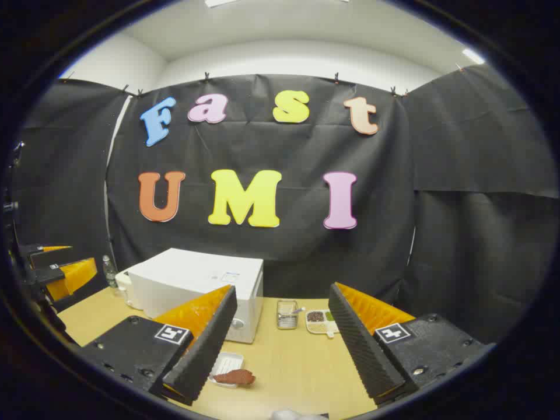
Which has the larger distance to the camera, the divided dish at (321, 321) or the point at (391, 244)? The point at (391, 244) is the farther one.
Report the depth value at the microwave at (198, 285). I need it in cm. 44.3 centimetres or so.
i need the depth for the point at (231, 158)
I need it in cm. The depth is 89.8 centimetres.
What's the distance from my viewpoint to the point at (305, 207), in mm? I'd estimate 886 millimetres.
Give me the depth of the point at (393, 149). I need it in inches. 32.7 inches.
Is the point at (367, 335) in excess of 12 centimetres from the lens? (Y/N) N
